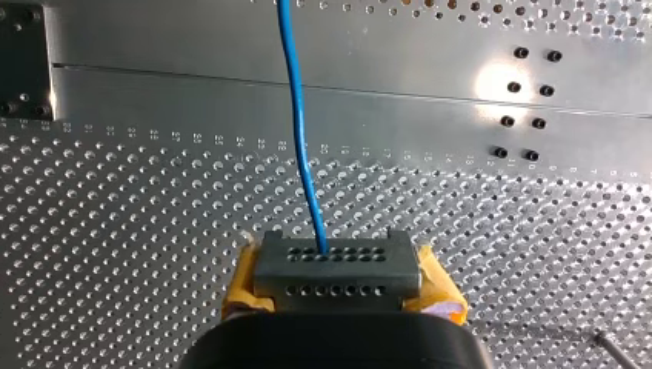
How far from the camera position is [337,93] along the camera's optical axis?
0.424 m

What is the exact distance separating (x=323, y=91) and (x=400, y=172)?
0.107 meters

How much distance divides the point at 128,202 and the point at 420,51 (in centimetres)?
31.1

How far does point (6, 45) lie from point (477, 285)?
50.0 centimetres

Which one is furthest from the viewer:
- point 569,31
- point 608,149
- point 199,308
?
point 199,308

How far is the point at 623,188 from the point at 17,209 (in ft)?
1.947

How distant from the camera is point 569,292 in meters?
0.489

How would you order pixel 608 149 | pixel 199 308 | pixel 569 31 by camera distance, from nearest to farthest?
pixel 569 31, pixel 608 149, pixel 199 308

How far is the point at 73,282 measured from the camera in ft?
1.578

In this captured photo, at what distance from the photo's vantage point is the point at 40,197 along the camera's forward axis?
45.3cm

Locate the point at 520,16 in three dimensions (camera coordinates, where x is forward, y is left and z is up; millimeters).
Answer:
(404, -167, 158)

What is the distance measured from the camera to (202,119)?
43.1 cm

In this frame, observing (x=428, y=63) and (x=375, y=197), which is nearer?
(x=428, y=63)

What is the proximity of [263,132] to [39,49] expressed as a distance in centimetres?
20.7

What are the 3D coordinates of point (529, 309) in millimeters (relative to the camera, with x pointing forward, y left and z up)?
(496, -215, -120)

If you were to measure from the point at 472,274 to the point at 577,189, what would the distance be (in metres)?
0.130

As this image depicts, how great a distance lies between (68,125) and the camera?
432 millimetres

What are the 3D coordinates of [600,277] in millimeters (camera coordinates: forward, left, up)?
(483, -283, -83)

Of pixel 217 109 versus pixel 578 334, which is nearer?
pixel 217 109

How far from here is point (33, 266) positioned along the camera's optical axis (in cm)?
47.6

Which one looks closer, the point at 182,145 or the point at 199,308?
the point at 182,145

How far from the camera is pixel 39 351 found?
1.662ft

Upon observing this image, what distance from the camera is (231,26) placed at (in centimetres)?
40.6
